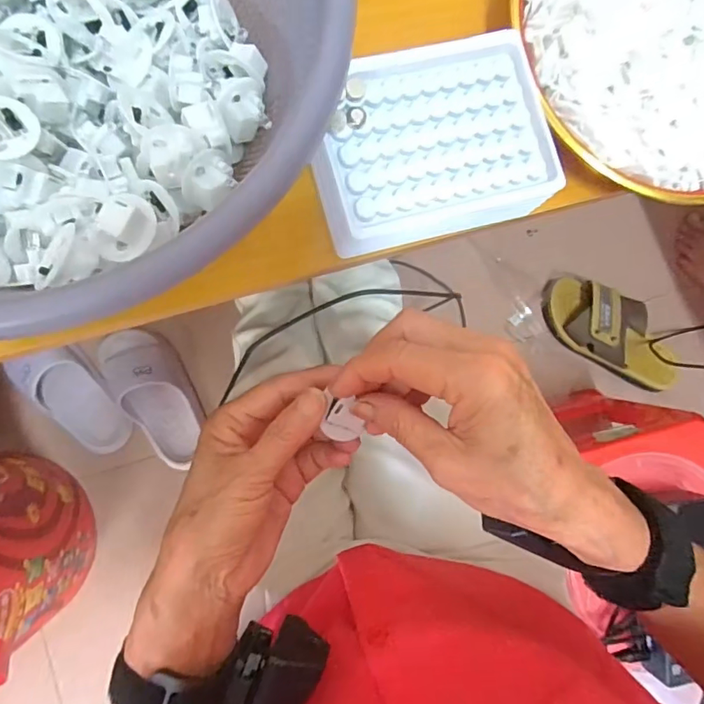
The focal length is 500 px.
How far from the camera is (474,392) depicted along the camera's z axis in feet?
0.66

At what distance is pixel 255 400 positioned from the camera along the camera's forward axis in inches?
10.27

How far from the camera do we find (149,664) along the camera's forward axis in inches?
9.12

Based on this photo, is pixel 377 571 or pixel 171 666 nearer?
pixel 171 666

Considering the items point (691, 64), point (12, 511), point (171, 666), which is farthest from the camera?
point (12, 511)

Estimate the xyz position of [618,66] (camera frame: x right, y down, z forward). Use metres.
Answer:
(0.171, -0.182, 0.318)

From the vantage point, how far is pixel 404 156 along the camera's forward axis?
0.922 ft

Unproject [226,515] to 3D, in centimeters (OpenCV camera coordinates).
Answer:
(-5.7, 7.5, 22.8)

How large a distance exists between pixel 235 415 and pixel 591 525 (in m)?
0.17

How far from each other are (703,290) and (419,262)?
1.698 ft

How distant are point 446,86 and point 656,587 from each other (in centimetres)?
27.7

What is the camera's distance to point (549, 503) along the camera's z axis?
208 millimetres

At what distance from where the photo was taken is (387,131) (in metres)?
0.28

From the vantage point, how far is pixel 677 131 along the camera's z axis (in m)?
0.33

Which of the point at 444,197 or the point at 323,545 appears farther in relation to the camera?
the point at 323,545

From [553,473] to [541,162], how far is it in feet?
0.61

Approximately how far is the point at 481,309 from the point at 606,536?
0.68 m

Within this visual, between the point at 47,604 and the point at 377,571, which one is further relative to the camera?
the point at 47,604

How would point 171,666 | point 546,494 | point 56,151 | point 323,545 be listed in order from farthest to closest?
1. point 323,545
2. point 56,151
3. point 171,666
4. point 546,494

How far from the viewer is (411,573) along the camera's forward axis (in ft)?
1.06

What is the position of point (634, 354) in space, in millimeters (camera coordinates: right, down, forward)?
(488, 4, 855)

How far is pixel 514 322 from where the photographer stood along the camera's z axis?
0.85 m

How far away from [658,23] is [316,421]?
0.33 meters
